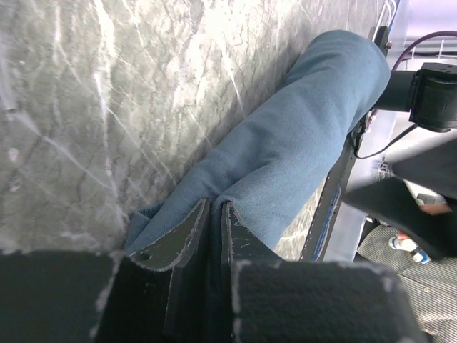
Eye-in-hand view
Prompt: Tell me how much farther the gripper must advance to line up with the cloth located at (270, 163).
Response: around 21 mm

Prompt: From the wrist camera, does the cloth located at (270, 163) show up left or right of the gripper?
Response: right

